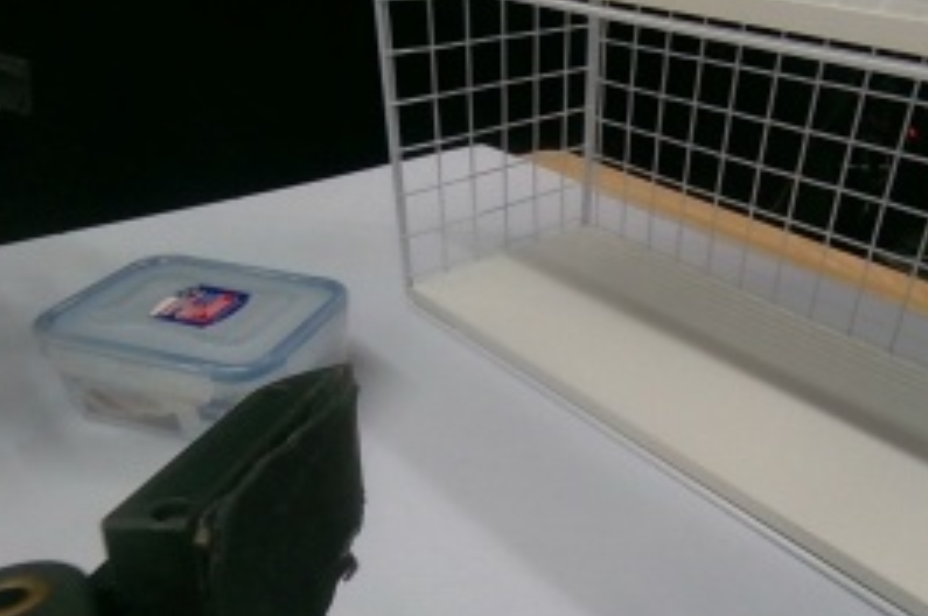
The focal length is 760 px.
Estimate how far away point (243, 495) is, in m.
0.07
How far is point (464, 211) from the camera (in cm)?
59.7
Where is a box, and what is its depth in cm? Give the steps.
Location: (197, 341)
Endpoints: (72, 395), (309, 274)
Span in the image = √((309 − 72)² + (395 − 274)²) = 266 px
True span ≈ 12.1 cm
Depth = focal length × true span ÷ span in the image = 760 × 12.1 ÷ 266 = 34.6 cm
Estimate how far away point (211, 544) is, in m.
0.06
